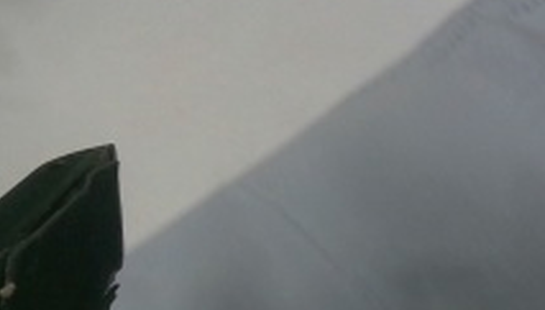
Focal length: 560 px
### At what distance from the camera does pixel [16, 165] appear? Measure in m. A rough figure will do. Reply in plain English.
The depth of pixel [16, 165] is 0.24 m.

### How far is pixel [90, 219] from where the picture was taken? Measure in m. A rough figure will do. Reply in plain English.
Measured from the camera, pixel [90, 219] is 0.08 m away.

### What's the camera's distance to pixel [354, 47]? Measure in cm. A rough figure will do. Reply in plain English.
Pixel [354, 47] is at a depth of 26 cm.

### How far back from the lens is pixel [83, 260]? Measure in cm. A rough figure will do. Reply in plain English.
Pixel [83, 260] is at a depth of 8 cm.

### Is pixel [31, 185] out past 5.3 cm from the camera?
Yes

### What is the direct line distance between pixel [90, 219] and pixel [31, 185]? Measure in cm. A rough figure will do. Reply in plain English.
The real-world distance between pixel [90, 219] and pixel [31, 185] is approximately 1 cm.

